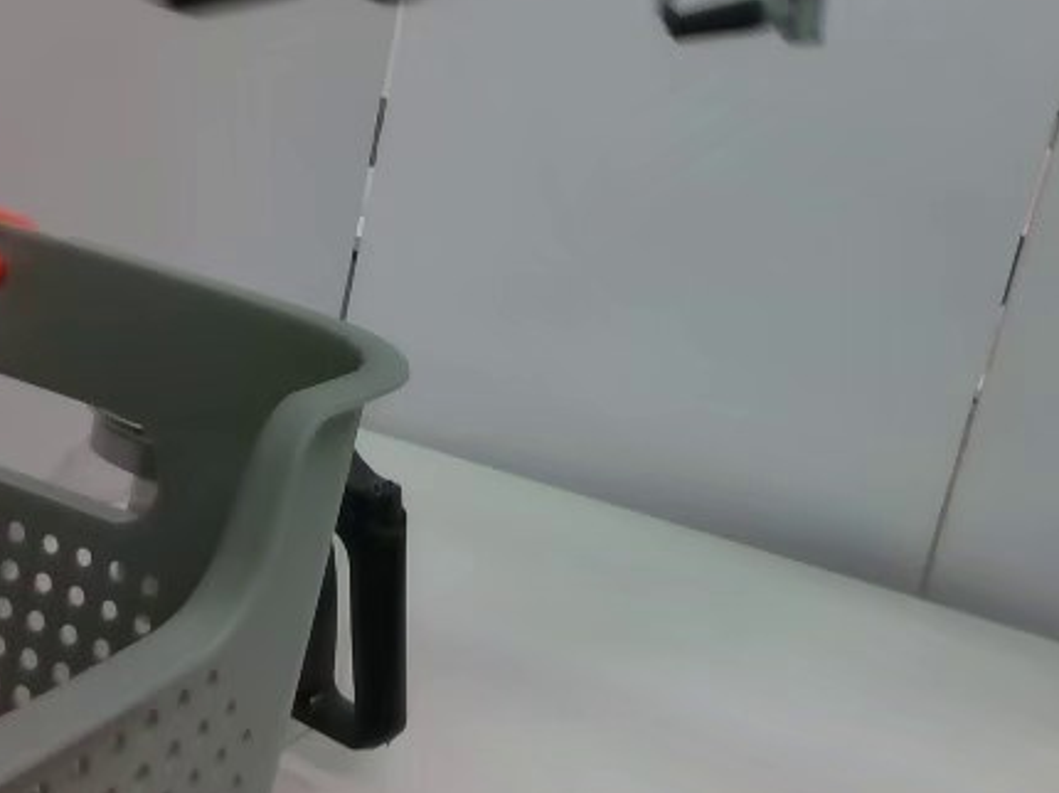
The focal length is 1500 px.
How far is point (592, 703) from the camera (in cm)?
62.5
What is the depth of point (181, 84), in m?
0.709
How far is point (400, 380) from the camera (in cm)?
30.1
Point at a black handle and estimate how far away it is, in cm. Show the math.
Location: (370, 525)
Opposite edges: (342, 743), (400, 496)
Apparent size = sqrt((400 - 342)**2 + (743 - 496)**2) = 254 px
True size ~ 8.7 cm
Depth = focal length * true size / apparent size = 1500 * 8.7 / 254 = 51.4 cm
